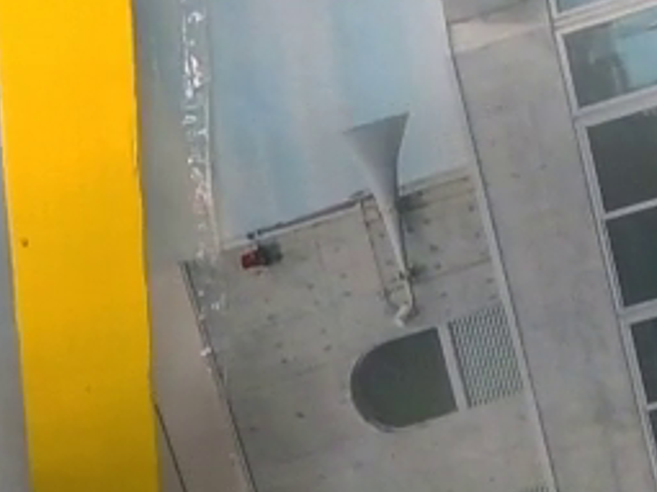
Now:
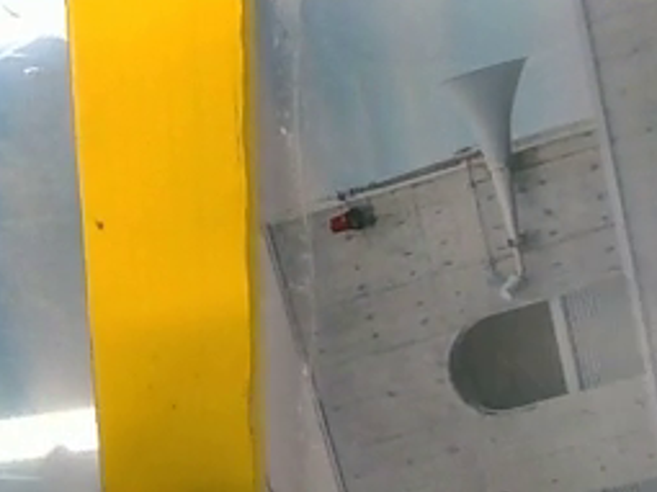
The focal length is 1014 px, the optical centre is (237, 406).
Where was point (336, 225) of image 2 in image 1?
[246, 261]
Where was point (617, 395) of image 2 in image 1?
[501, 411]
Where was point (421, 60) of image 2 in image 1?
[318, 114]
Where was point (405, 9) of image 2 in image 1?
[303, 69]
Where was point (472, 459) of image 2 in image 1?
[376, 474]
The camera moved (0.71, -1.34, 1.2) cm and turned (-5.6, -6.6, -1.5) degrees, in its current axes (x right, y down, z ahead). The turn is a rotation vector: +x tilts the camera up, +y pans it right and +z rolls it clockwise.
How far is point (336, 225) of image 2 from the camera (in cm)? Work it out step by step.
In image 1: (246, 261)
Lens distortion: small
With the camera's turn undone = (246, 261) rotated by (5.6, 6.6, 1.5) degrees = (370, 158)
Parallax in y = 158 - 225 = -67 px
Pixels from centre = 158 - 406 = -248 px
Depth = (focal length × move down - pixels from centre × move ahead) / parallax = (1014 × (-1.34) - (-248) × 1.2) / (-67) = (-1358.76 - (-297.6)) / (-67) = -1061.16 / (-67) = 15.8 cm
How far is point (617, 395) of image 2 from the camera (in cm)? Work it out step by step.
In image 1: (501, 411)
Lens distortion: small
With the camera's turn undone = (501, 411) rotated by (5.6, 6.6, 1.5) degrees = (633, 319)
Parallax in y = 319 - 395 = -76 px
Pixels from centre = 319 - 406 = -87 px
Depth = (focal length × move down - pixels from centre × move ahead) / parallax = (1014 × (-1.34) - (-87) × 1.2) / (-76) = (-1358.76 - (-104.4)) / (-76) = -1254.36 / (-76) = 16.5 cm
